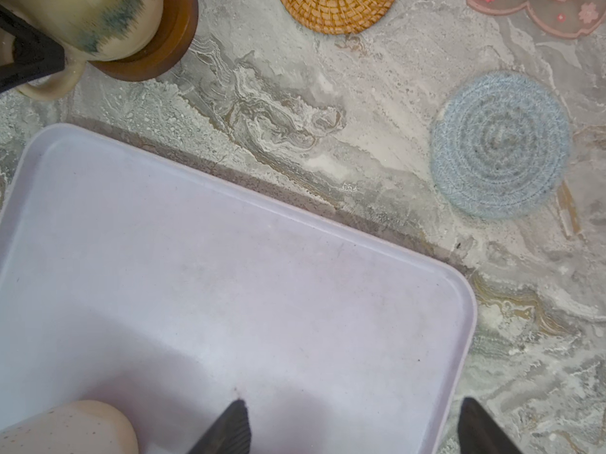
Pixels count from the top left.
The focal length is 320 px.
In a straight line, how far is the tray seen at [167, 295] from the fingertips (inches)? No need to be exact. 9
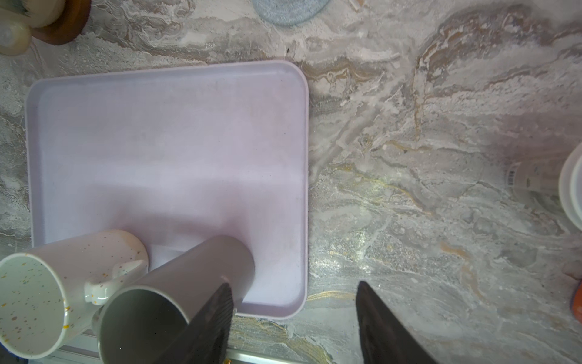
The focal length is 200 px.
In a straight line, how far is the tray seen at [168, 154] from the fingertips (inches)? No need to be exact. 9
